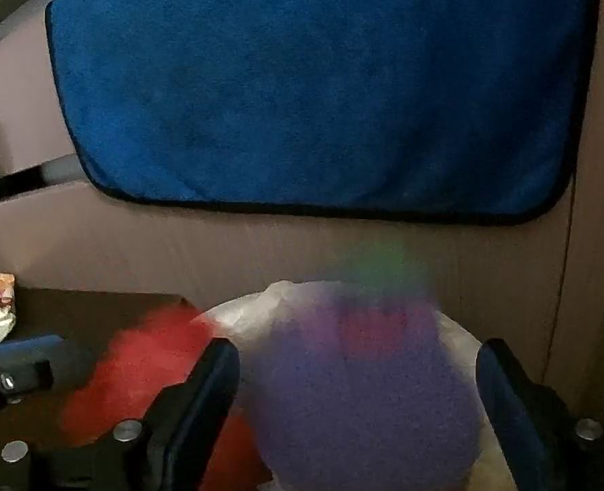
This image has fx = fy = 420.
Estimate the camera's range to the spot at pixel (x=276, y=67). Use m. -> 0.225 m
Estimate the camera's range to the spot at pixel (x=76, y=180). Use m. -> 0.347 m
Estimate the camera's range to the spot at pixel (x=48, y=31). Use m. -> 0.248 m
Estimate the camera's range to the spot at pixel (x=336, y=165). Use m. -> 0.249 m
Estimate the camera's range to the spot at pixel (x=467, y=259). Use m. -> 0.266 m
